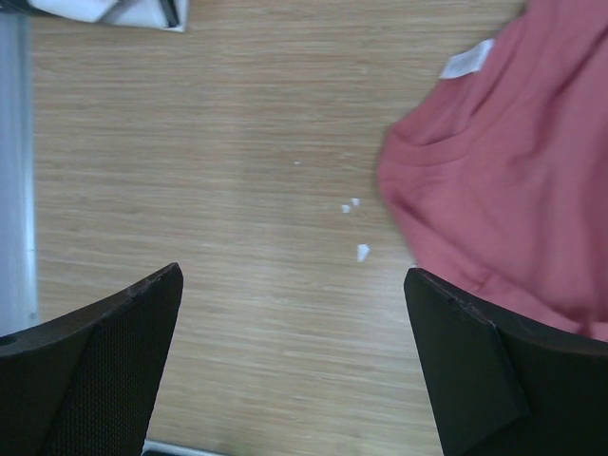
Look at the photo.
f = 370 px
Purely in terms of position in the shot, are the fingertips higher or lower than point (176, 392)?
higher
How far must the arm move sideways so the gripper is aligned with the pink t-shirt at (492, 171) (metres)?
right 0.159
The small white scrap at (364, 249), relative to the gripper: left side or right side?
right
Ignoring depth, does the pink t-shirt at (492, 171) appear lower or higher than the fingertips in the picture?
higher
